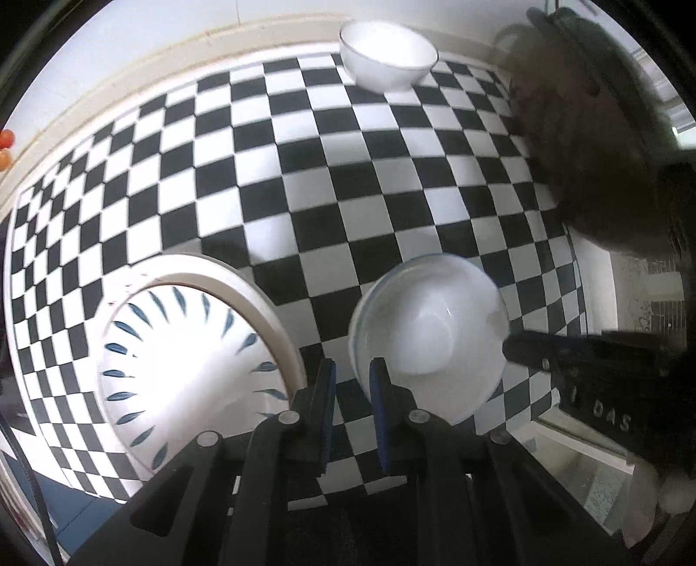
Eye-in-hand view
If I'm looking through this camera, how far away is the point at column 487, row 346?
approx. 0.15 m

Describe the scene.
A wrist or gripper camera looks down at a black and white checkered surface with white dishes on it. A patterned plate or shallow dish sits at the left, with one bowl near the gripper and another at the far edge. Dark gripper fingers reach in from the bottom, and another dark device is at the right.

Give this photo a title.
Gripper Above Dishes on a Checkered Surface

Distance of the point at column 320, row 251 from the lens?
approx. 0.23 m

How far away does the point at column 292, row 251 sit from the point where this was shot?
approx. 0.22 m

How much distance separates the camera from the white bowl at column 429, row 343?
approx. 0.17 m

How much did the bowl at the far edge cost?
The photo can't tell its price.

